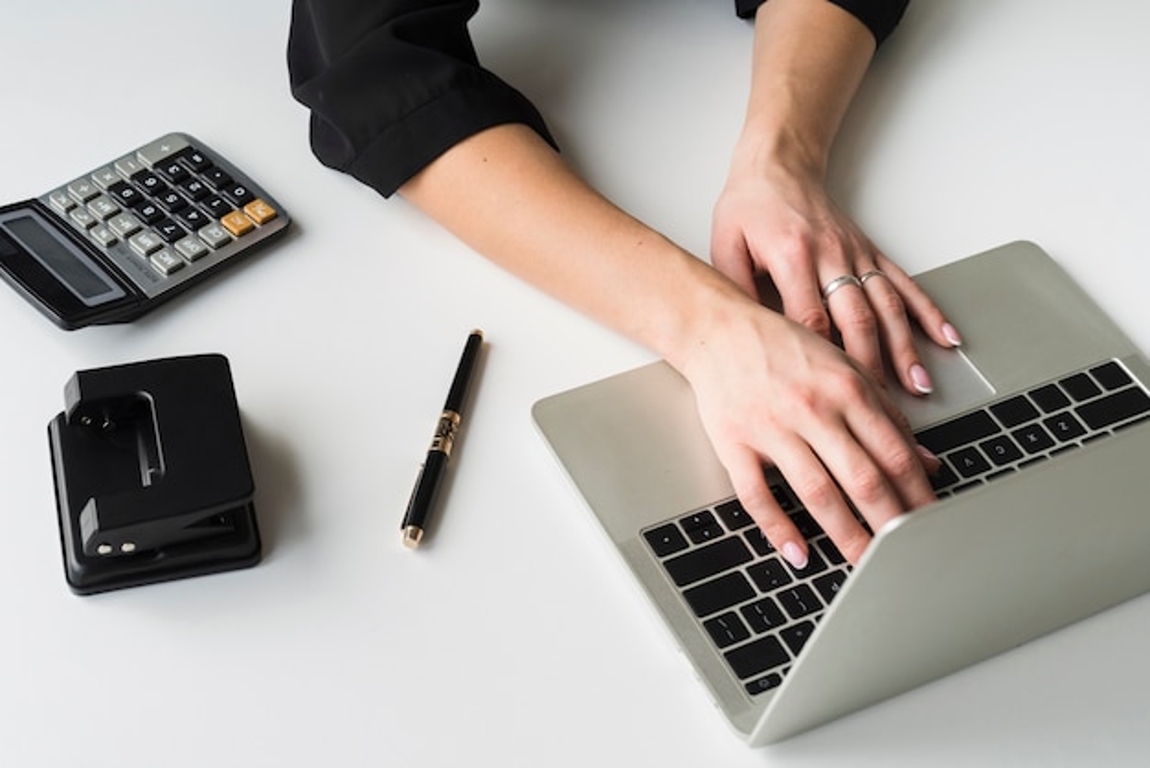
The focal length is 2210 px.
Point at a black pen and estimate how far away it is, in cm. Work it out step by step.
Pixel: (439, 447)
Endpoints: (408, 548), (478, 329)
Apparent span = sqrt((478 - 408)^2 + (548 - 329)^2) = 230 px
True span: about 12.7 cm
Distance = focal length * true span / apparent span = 2210 * 12.7 / 230 = 122.0 cm
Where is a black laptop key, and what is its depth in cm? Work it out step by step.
Pixel: (708, 561)
Endpoints: (667, 572), (748, 550)
Apparent span = sqrt((748 - 667)^2 + (572 - 550)^2) = 84 px
True span: about 4.5 cm
Distance = focal length * true span / apparent span = 2210 * 4.5 / 84 = 118.4 cm
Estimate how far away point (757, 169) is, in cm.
137.9
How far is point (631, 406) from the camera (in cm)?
126.3
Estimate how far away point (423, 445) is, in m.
1.248
